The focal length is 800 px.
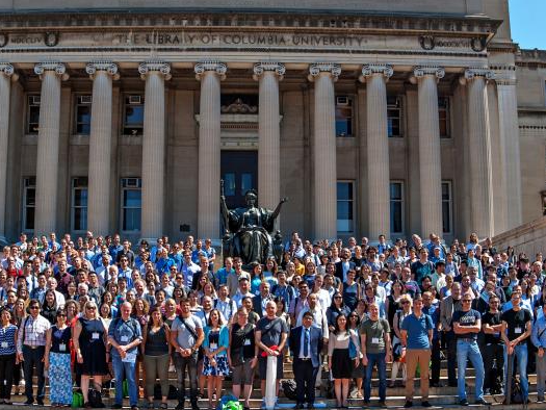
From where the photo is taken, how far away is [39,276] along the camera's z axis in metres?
17.8

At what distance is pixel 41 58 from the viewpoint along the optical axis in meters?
35.0

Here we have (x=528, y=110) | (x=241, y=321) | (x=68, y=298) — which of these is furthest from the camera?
(x=528, y=110)

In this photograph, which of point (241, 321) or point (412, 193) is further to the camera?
point (412, 193)

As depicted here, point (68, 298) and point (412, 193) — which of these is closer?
point (68, 298)

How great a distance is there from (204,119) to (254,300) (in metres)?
19.7

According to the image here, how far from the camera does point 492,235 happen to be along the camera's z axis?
35.2 metres

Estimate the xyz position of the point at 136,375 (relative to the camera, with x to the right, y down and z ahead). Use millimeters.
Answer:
(-2398, 2982, 14178)

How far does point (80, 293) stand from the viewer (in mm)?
15379

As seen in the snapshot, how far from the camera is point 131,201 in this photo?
37619 millimetres

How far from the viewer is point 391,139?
38.3 metres

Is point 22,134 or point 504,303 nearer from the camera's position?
point 504,303

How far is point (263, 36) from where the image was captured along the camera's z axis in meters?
35.2

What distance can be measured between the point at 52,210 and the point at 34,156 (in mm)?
4307

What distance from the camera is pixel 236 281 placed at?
1785 cm

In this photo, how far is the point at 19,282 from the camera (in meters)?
15.7

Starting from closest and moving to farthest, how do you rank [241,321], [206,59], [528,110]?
1. [241,321]
2. [206,59]
3. [528,110]

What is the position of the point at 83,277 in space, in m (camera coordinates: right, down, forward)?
(-4.02, 1.53, 16.99)

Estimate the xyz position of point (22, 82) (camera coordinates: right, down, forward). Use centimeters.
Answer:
(-1179, -574, 3705)

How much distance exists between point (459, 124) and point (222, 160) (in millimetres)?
11211

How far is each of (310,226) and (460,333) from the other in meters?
23.3

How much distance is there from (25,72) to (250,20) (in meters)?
10.6

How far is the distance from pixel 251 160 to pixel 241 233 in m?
16.4
